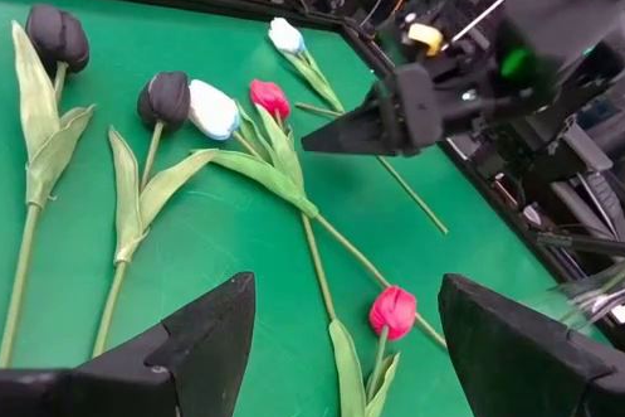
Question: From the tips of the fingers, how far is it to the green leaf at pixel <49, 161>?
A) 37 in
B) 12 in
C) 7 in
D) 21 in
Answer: C

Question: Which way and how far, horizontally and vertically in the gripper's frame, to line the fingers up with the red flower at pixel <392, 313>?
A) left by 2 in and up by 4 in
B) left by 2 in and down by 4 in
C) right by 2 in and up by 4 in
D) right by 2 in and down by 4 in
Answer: D

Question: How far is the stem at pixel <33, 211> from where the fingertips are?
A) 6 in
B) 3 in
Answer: A

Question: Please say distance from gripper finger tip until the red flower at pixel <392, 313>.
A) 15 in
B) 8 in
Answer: B

